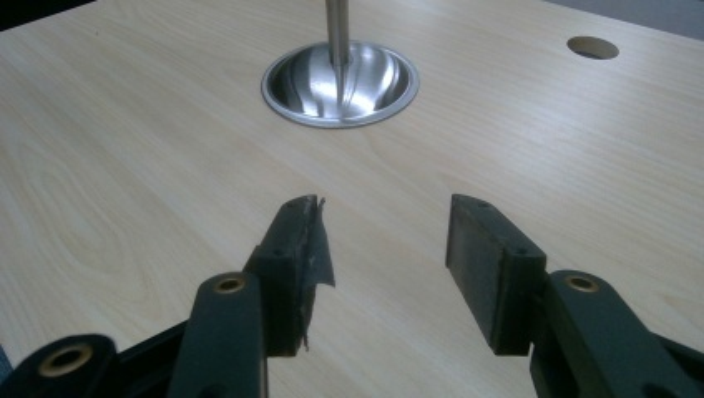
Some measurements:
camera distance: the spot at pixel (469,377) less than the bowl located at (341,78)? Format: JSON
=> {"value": true}
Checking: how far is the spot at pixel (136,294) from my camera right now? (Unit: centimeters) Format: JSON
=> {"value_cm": 21.1}
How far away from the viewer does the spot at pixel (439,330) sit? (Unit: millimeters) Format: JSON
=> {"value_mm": 193}
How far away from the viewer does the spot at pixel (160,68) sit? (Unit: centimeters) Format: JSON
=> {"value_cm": 36.7}
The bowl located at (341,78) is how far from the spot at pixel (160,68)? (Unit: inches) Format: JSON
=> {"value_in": 7.5}
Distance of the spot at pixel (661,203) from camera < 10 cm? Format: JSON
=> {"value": false}
